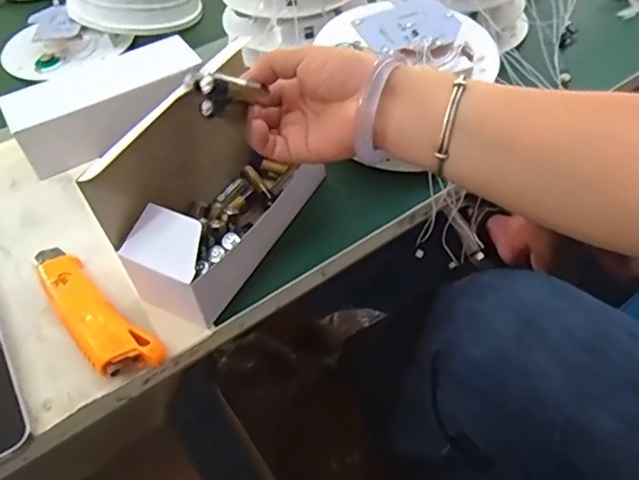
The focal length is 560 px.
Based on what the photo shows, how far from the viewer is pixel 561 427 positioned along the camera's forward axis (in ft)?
1.33

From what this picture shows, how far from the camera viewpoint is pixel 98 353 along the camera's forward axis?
1.163ft

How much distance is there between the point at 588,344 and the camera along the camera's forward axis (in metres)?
0.42

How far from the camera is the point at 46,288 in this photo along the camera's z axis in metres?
0.41

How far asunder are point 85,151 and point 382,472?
61.7 cm

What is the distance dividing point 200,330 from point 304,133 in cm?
15.2

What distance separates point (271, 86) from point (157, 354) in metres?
0.19

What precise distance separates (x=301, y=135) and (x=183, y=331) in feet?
0.51

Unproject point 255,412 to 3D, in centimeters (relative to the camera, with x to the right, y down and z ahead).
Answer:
(-9.6, 25.9, 83.0)

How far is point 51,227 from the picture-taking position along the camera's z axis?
45.4cm

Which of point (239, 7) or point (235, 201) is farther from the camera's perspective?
point (239, 7)

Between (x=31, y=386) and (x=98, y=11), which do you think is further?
(x=98, y=11)

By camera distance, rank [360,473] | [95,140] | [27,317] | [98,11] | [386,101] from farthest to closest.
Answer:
[360,473], [98,11], [95,140], [27,317], [386,101]

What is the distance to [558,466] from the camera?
0.41 metres

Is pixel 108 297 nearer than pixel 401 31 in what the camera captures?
Yes

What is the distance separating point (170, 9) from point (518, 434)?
55.8 centimetres

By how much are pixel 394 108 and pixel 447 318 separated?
0.652ft

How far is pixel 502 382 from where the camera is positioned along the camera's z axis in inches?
17.00

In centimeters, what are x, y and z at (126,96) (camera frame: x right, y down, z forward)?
(-16.9, -12.6, 48.9)

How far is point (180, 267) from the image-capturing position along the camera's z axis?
349 millimetres

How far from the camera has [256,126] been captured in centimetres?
36.8

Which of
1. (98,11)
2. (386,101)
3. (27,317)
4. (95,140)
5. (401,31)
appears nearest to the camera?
(386,101)

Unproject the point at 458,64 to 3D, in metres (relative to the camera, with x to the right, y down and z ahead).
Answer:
(0.107, -0.135, 0.429)
